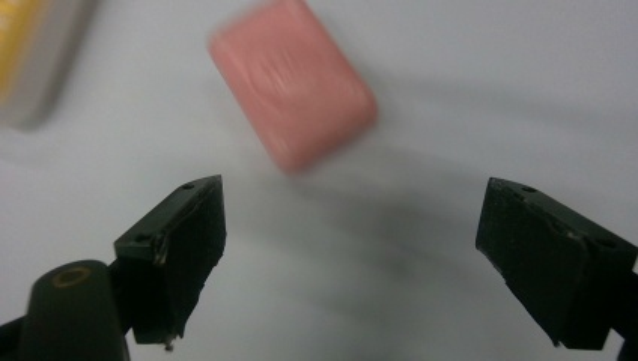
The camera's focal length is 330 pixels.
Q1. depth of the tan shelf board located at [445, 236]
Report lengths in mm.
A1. I don't see the tan shelf board anywhere in the frame.

